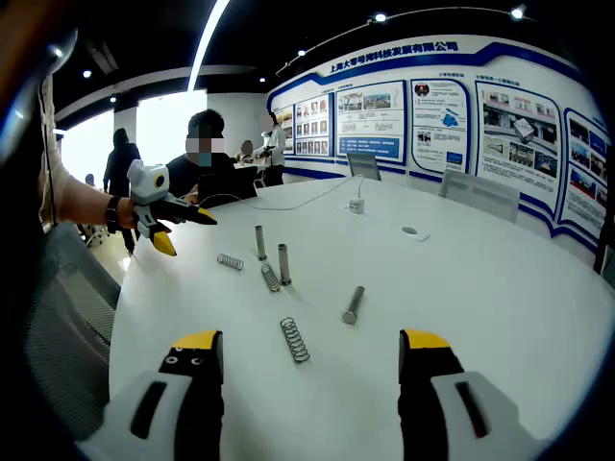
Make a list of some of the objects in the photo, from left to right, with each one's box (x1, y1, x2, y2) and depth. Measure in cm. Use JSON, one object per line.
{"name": "black laptop", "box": [198, 166, 258, 208], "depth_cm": 65.0}
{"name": "metal spring", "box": [217, 254, 244, 271], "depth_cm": 30.9}
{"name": "metal pin", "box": [256, 226, 267, 261], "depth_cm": 33.0}
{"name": "metal spring", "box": [261, 263, 281, 292], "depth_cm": 28.9}
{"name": "metal pin", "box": [278, 244, 291, 286], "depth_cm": 27.0}
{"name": "metal spring", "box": [280, 317, 310, 363], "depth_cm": 17.6}
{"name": "blue white poster", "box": [295, 95, 332, 156], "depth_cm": 303.7}
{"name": "blue white poster", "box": [336, 82, 406, 163], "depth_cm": 219.3}
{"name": "metal pin", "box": [342, 285, 364, 325], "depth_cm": 20.4}
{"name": "gray mesh chair", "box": [347, 154, 381, 181], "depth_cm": 203.1}
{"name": "white power adapter", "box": [349, 198, 364, 214], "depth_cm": 53.4}
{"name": "blue white poster", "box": [410, 79, 469, 174], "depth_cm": 146.9}

